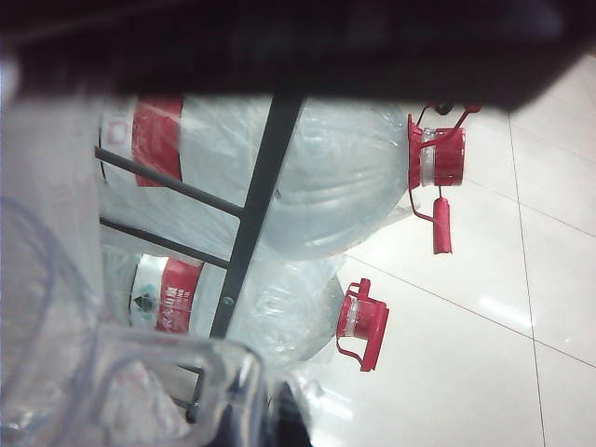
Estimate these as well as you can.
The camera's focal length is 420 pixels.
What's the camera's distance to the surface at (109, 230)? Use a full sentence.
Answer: The photo places the surface at (109, 230) at a depth of 20.6 inches.
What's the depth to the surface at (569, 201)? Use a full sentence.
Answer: From where the picture was taken, the surface at (569, 201) is about 64.1 inches away.
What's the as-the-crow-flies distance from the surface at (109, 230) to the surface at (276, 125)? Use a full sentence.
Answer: As the crow flies, the surface at (109, 230) to the surface at (276, 125) is 12.8 inches.
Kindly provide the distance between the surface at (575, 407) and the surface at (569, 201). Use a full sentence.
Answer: A string stretched from the surface at (575, 407) to the surface at (569, 201) would measure 34.9 inches.
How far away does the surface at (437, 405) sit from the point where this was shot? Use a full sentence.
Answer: The estimated depth of the surface at (437, 405) from the camera is 36.2 inches.
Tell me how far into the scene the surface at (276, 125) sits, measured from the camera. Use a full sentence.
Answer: The range from the camera to the surface at (276, 125) is 11.8 inches.
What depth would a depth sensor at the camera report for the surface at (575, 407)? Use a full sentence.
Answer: The estimated depth of the surface at (575, 407) from the camera is 39.9 inches.
